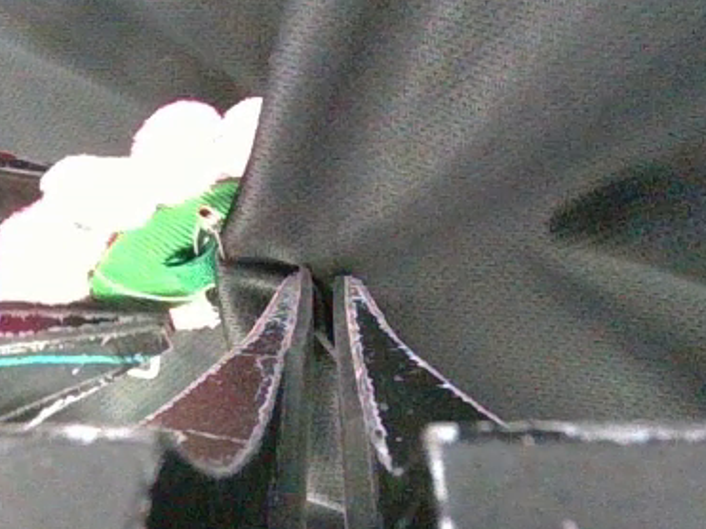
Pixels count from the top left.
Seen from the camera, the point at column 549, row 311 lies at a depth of 14.4 cm.
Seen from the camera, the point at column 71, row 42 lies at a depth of 18.0 cm.
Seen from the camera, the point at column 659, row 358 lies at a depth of 13.8 cm.
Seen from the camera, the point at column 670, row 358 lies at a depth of 13.7 cm.
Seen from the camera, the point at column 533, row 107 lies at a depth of 13.1 cm.
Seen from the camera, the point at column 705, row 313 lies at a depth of 13.0 cm.
